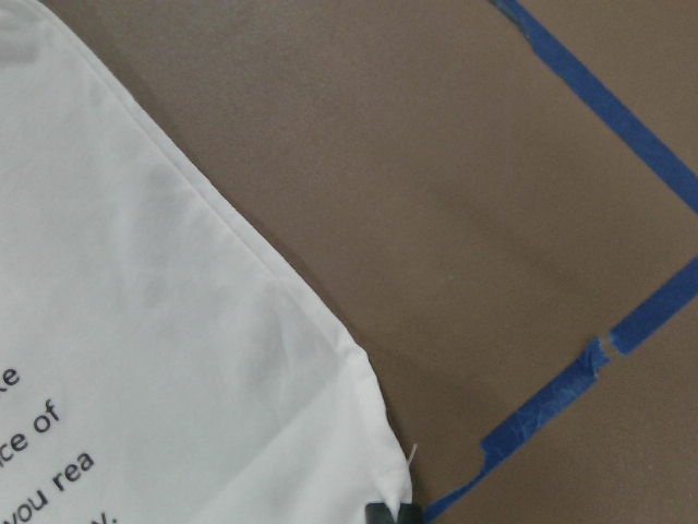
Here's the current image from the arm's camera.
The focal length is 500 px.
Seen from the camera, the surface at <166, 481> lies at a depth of 19.2 centimeters.
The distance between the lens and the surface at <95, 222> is 20.9 centimeters.
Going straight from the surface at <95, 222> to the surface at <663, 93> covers 23.0 centimeters.
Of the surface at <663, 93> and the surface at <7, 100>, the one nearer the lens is the surface at <663, 93>.
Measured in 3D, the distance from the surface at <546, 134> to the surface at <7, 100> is 23.0 centimeters.
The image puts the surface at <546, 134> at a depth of 19.4 centimeters.
